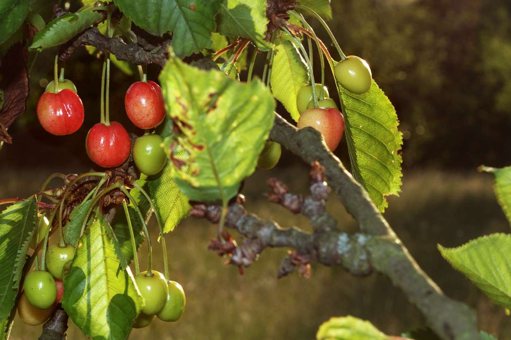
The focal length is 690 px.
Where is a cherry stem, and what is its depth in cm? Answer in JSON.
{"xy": [108, 70], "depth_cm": 28.0}
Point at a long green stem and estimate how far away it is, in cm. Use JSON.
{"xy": [159, 226], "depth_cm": 27.3}
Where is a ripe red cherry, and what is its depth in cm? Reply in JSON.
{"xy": [145, 104], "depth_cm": 26.7}
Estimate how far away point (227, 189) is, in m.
0.18
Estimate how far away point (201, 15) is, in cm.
24.1
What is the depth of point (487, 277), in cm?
20.0
